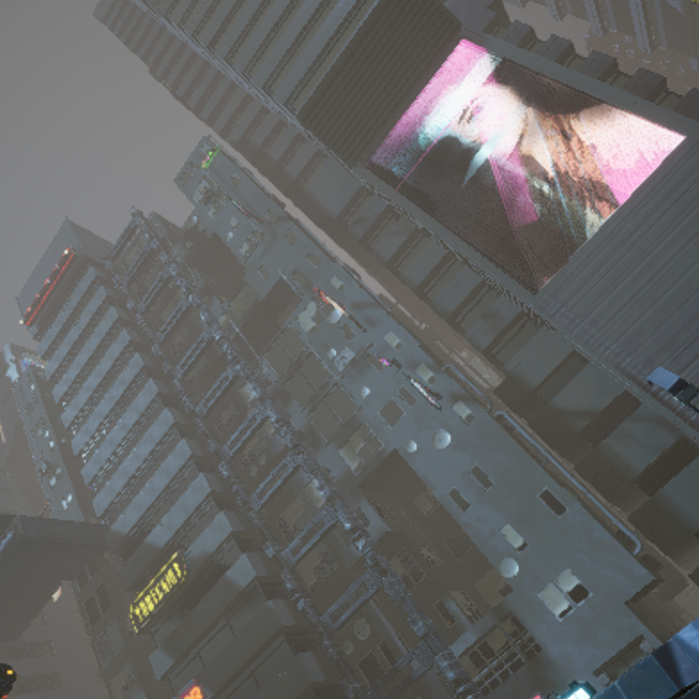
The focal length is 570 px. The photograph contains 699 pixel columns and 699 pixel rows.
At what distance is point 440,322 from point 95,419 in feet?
98.3

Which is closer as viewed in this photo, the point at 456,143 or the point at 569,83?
the point at 569,83

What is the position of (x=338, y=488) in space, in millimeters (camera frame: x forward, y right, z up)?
(30292, -609, -7644)

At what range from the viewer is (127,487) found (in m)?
36.0

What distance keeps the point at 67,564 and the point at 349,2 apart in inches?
1516

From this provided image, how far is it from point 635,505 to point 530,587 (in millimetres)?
10181

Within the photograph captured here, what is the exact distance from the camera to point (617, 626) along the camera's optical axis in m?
20.9

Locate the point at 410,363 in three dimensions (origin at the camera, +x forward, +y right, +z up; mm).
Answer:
(30359, 3147, -895)

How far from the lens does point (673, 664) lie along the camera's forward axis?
10.4m

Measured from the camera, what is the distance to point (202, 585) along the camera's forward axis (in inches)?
1169

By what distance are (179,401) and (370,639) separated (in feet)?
63.5

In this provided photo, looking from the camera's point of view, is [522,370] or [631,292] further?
[522,370]

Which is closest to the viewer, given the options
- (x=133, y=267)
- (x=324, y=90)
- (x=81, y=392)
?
(x=324, y=90)

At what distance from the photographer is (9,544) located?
32295 mm

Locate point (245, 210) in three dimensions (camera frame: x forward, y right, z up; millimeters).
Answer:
(39951, -7031, 9083)

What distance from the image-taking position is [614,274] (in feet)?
80.4

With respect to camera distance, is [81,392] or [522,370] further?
[81,392]

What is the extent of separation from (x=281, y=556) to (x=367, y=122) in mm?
24879

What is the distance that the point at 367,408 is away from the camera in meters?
30.9

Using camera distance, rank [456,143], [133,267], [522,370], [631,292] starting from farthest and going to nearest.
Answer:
[456,143] > [133,267] > [522,370] > [631,292]

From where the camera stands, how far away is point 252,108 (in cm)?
4926

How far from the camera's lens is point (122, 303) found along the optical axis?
4572 centimetres

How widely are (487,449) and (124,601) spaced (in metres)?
26.4
